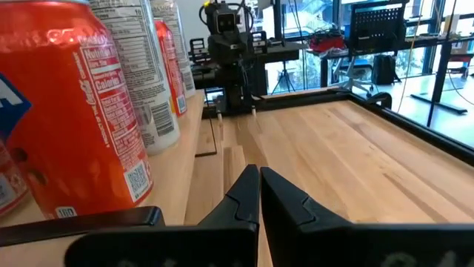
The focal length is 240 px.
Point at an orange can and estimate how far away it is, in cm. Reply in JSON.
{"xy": [165, 34], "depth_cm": 27.6}
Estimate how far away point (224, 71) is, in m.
0.709
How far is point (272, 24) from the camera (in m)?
1.549
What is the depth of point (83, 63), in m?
0.115
